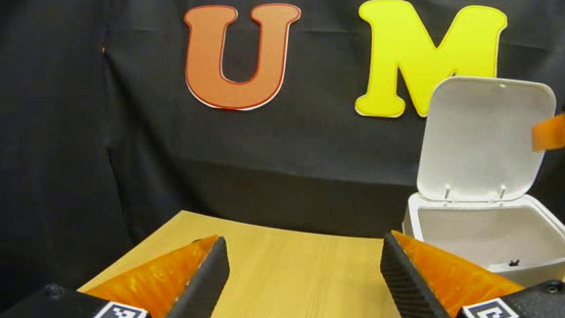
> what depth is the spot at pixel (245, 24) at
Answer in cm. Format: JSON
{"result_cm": 60}
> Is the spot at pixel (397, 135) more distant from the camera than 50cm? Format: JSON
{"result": true}
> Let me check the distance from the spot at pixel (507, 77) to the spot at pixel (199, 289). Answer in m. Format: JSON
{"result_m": 0.66}
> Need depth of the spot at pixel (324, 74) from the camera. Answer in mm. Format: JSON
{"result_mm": 591}
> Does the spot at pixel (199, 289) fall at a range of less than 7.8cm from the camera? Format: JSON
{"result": false}
